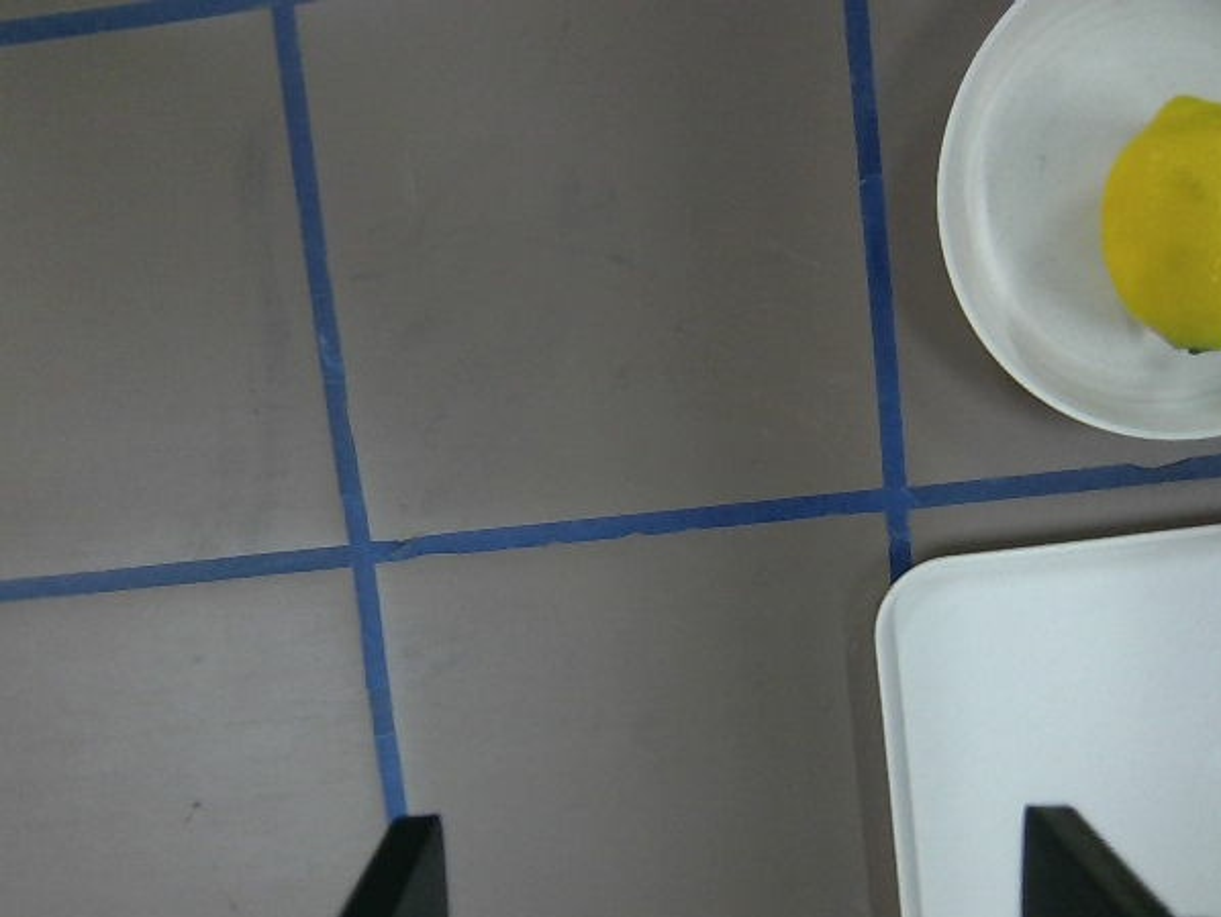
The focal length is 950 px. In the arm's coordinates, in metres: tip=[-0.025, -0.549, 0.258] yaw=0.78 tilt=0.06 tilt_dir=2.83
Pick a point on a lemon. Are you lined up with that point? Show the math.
Lemon: at (1199, 203)
Spot straight below the gripper: (702, 582)
Offset right in the image ≈ 0.177 m
Offset up in the image ≈ 0.144 m
Image right, in the arm's axes = (cos(yaw), sin(yaw)) = (cos(0.78), sin(0.78)) = (0.711, 0.703)
Image up, in the arm's axes = (-sin(yaw), cos(yaw)) = (-0.703, 0.711)
Move = offset right × image right + offset up × image up = 0.177 × (0.711, 0.703) + 0.144 × (-0.703, 0.711) = (0.025, 0.227) m
Target = tip + move = (-0.025, -0.549) + (0.025, 0.227) = (0.000, -0.322) m
Distance to move = √(0.025² + 0.227²) = 0.228 m
Lined up (within 0.02 m)? 0.228 ≥ 0.02, so no
